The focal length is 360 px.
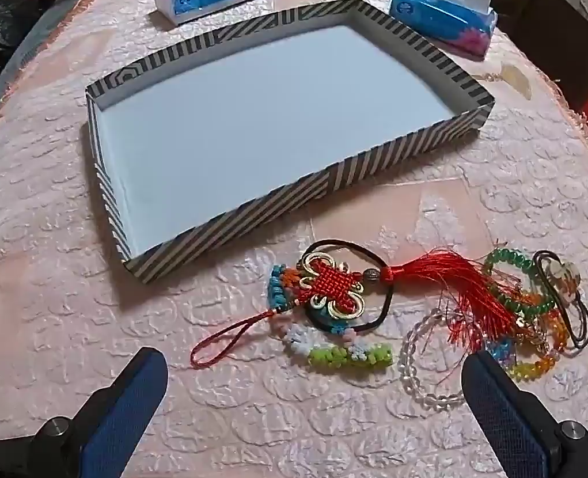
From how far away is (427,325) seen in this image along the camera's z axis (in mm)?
216

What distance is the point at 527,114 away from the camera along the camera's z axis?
0.32 metres

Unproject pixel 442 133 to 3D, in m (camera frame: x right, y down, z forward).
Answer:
(0.122, -0.089, 0.268)

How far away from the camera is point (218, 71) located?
1.111 ft

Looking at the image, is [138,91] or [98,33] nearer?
[138,91]

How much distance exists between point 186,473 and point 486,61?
0.51 m

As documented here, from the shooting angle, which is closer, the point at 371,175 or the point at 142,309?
the point at 142,309

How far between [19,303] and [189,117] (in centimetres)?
22.4

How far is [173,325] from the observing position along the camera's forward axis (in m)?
0.22

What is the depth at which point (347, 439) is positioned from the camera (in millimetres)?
184

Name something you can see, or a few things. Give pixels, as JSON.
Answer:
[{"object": "green bead bracelet", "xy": [511, 267]}, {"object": "clear bead bracelet", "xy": [425, 365]}]

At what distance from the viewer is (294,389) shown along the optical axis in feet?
0.66

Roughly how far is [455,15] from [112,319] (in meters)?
0.48

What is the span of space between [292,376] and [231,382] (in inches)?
1.51

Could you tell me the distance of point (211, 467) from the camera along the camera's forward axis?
0.18m

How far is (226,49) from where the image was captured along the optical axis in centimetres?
34.7

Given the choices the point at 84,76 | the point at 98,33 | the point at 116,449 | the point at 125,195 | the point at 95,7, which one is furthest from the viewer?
the point at 95,7

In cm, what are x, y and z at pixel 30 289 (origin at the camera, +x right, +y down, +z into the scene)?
(-21.9, 3.8, 23.3)
